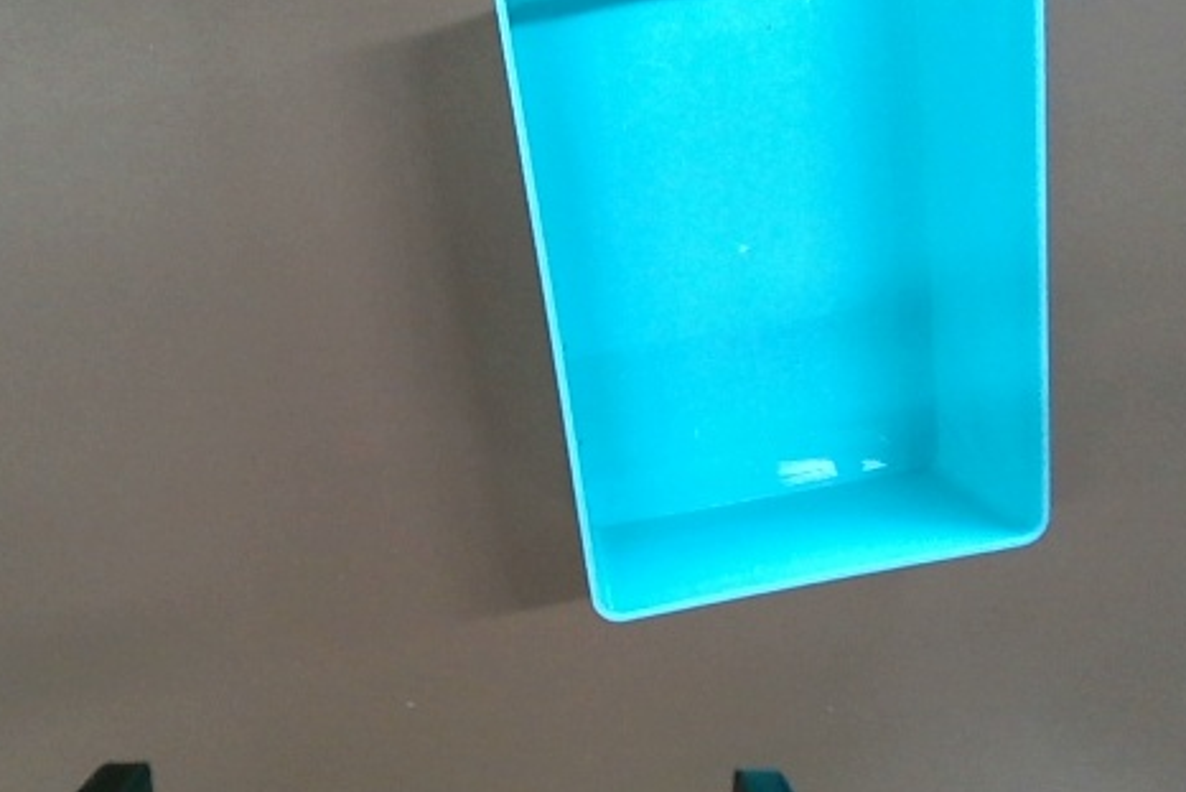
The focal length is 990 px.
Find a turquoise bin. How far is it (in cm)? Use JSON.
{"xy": [780, 100], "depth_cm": 53.5}
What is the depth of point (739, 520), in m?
0.58
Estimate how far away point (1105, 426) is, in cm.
59.5
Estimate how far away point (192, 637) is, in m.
0.59
